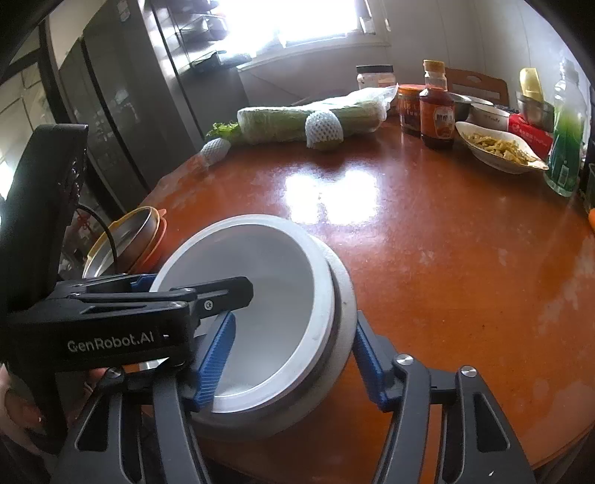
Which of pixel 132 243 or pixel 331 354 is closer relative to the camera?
pixel 331 354

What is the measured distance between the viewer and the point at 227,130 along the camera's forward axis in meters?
0.444

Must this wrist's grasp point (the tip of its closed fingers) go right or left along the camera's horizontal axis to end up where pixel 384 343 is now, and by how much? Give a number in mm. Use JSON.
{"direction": "right", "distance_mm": 37}

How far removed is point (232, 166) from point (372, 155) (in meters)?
0.258

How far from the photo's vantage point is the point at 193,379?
6.8cm

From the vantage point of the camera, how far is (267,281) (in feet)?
0.479

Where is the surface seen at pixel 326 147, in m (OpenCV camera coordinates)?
(0.052, -0.170, 0.338)

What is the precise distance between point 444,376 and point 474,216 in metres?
0.199

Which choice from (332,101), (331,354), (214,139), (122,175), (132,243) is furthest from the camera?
(122,175)

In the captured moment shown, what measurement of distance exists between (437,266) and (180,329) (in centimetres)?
18.3

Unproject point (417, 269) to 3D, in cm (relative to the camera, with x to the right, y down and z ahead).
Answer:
(10.0, 1.2, 16.6)

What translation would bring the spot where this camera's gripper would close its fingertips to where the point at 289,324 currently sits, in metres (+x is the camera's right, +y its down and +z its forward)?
(-0.004, 0.005, 0.003)

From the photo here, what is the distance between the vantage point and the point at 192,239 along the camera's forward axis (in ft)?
0.475

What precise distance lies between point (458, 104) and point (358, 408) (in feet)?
1.874

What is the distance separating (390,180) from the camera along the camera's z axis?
25.8cm

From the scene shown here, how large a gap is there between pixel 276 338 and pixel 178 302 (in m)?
0.069

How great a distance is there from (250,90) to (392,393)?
1.568 m

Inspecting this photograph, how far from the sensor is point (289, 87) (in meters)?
1.124

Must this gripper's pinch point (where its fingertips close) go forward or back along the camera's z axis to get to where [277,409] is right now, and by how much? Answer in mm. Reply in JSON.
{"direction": "back", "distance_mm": 51}

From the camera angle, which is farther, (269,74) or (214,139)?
(269,74)

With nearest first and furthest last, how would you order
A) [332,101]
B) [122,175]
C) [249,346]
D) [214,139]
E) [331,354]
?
[331,354]
[249,346]
[332,101]
[214,139]
[122,175]

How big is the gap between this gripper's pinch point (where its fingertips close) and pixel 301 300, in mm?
11

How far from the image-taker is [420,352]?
4.85 inches

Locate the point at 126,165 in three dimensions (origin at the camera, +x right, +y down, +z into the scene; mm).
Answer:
(-966, -513, 995)

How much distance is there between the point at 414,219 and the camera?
20.4 centimetres

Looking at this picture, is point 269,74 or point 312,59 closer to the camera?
point 312,59

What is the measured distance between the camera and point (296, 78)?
107.9cm
